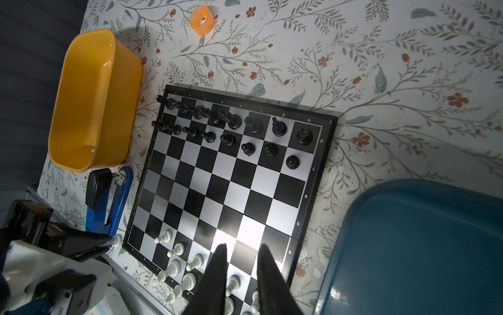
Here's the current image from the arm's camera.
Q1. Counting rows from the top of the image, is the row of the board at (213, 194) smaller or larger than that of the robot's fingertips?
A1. Smaller.

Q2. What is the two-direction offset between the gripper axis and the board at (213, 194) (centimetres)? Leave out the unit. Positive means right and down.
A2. [-3.9, 7.6]

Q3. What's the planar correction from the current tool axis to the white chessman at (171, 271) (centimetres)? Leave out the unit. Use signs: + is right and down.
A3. [-10.0, 16.9]

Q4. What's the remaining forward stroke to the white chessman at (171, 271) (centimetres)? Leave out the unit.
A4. 9.5

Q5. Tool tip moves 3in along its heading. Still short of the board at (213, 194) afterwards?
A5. Yes.

